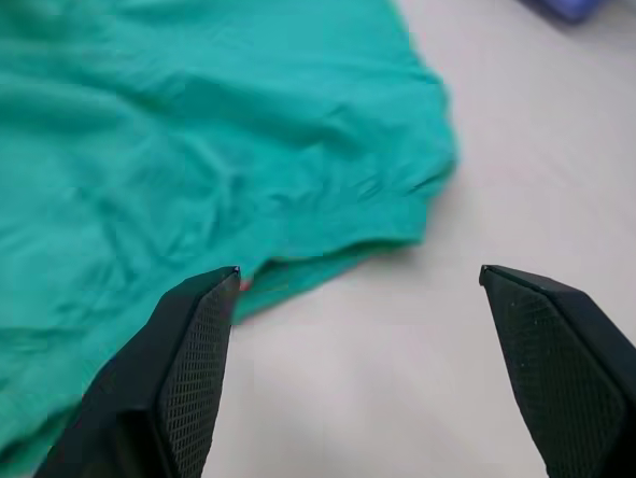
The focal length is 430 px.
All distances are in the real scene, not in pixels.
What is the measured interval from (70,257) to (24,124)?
8.7 centimetres

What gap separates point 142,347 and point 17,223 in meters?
0.169

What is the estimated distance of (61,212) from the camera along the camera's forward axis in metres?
0.200

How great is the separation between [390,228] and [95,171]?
15.5 cm

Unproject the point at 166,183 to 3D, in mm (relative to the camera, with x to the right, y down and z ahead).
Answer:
(-78, -29, 220)

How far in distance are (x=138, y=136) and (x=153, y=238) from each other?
2.48 inches

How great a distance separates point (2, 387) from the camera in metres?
0.160

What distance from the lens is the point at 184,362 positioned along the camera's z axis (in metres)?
0.067

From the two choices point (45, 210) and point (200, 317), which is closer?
point (200, 317)

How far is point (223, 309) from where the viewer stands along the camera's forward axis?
0.091 m

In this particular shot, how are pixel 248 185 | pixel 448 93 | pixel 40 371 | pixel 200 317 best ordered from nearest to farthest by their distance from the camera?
pixel 200 317 → pixel 40 371 → pixel 248 185 → pixel 448 93

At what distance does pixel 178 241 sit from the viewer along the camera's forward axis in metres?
0.205

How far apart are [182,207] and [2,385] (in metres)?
0.104

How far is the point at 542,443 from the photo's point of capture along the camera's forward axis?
2.98 inches

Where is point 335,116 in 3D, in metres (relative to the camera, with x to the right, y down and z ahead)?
(0.010, -0.074, 0.257)

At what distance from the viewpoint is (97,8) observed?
0.273 metres

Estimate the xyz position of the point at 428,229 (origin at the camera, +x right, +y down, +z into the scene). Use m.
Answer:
(0.065, -0.005, 0.251)

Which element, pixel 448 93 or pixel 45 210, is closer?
pixel 45 210

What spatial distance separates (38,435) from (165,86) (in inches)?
7.30

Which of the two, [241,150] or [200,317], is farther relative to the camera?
[241,150]

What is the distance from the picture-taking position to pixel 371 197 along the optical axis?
0.242 metres

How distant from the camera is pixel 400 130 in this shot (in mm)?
265

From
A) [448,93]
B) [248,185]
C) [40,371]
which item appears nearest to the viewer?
[40,371]
